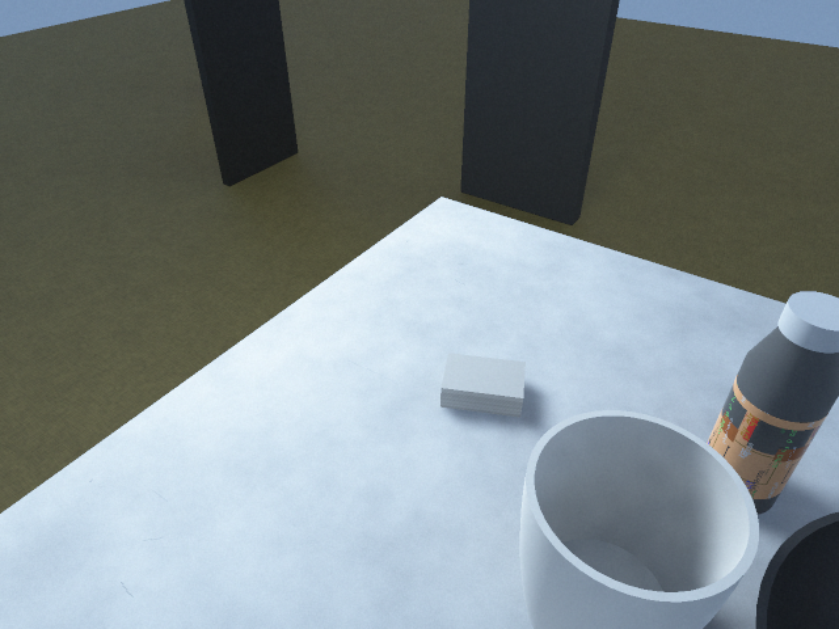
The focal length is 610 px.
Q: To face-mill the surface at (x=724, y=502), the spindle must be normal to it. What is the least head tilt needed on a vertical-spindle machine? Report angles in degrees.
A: 88
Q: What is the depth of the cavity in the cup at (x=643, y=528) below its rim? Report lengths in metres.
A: 0.087
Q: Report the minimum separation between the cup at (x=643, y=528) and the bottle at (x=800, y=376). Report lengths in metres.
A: 0.054
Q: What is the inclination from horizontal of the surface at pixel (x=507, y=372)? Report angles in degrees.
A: 0
